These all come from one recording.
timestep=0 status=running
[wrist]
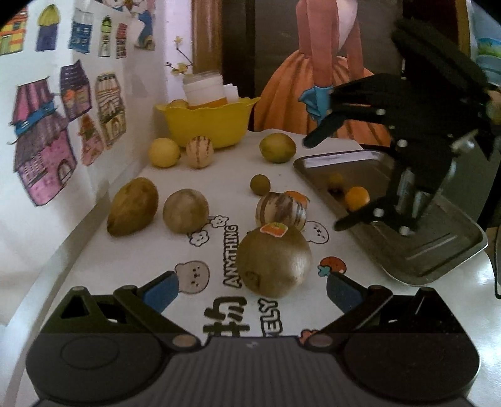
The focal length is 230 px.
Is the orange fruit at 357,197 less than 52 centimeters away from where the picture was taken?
Yes

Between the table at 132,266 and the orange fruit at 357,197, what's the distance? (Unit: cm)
roughly 26.2 centimeters

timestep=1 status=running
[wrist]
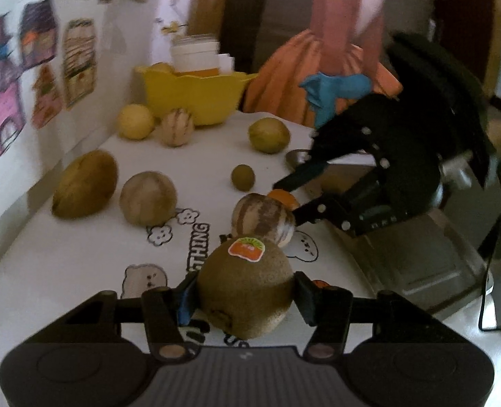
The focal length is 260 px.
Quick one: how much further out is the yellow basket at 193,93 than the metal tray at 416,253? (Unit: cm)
That's about 12.1 centimeters.

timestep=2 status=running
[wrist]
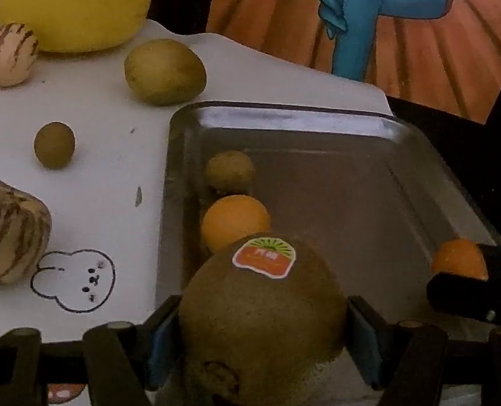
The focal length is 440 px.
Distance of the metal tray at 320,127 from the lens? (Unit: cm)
Approximately 35.6 centimeters.

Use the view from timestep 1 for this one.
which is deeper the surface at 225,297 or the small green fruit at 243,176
Looks like the small green fruit at 243,176.

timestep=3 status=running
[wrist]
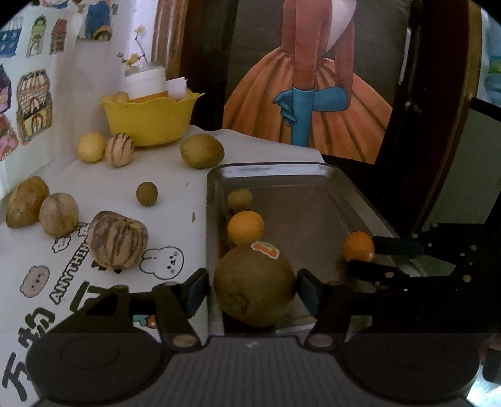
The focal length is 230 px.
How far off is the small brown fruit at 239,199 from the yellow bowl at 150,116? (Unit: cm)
approx 23.7 centimeters

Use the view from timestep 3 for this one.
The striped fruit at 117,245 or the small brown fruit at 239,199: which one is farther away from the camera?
The small brown fruit, by depth.

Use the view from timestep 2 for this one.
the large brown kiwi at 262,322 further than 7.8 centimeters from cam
Yes

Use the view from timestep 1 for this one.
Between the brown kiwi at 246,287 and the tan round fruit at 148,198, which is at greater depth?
The tan round fruit is further away.

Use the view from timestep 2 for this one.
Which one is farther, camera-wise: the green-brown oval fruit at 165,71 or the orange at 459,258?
The green-brown oval fruit is the more distant one.

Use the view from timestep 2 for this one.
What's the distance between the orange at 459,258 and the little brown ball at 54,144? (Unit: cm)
My estimate is 23.4 centimeters.

